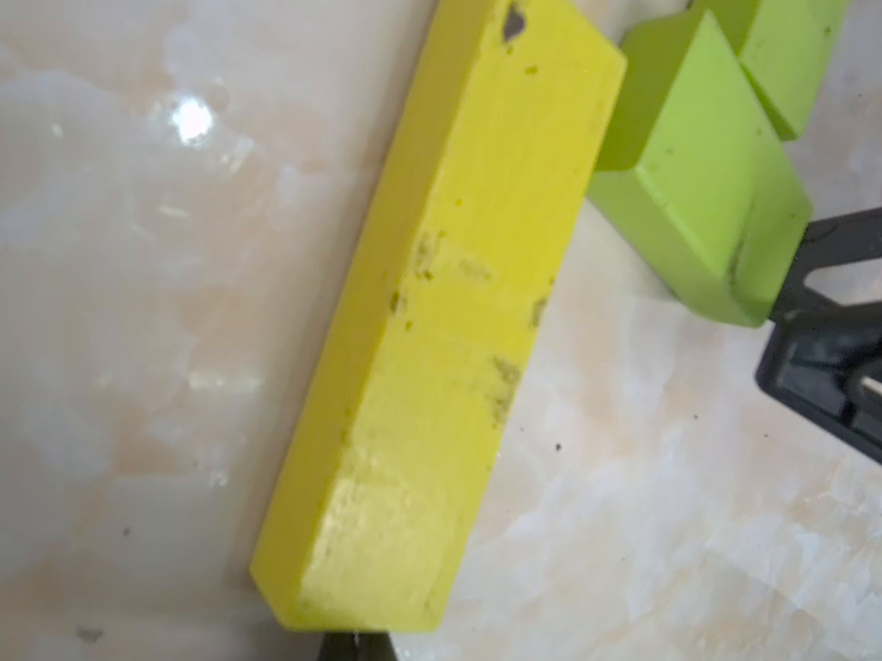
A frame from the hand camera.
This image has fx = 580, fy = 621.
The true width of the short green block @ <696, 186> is 3.6 centimeters.
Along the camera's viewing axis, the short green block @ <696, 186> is 10.2 centimeters out.
